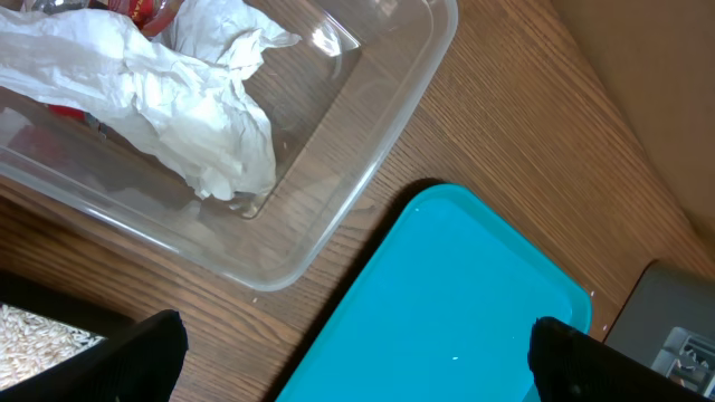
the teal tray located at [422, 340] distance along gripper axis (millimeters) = 183
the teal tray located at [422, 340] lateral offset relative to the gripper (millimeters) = right 63
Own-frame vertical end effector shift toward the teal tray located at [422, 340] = down
